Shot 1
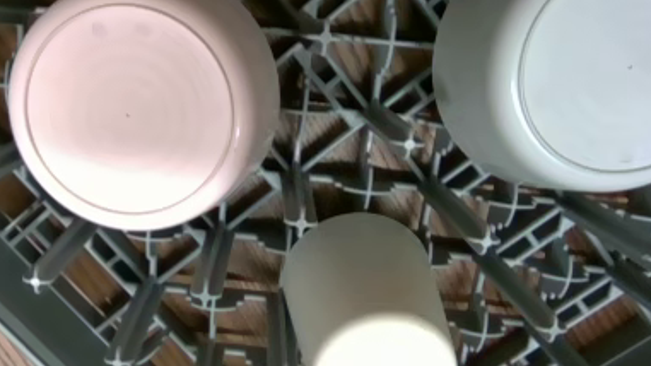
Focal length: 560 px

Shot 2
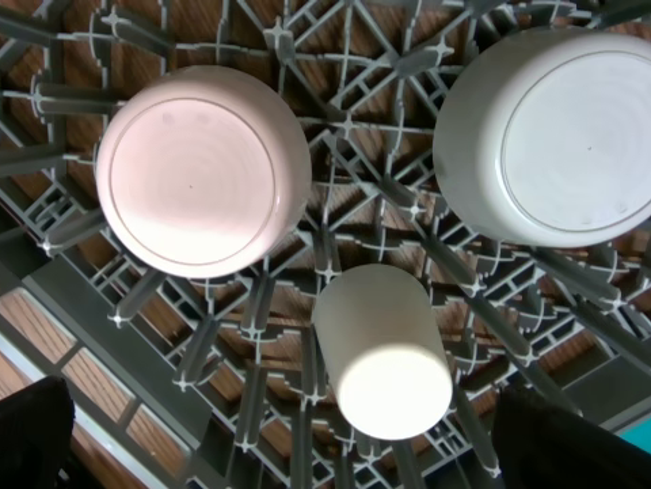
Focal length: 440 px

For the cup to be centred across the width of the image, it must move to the right.
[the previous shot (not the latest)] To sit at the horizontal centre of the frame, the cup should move right.
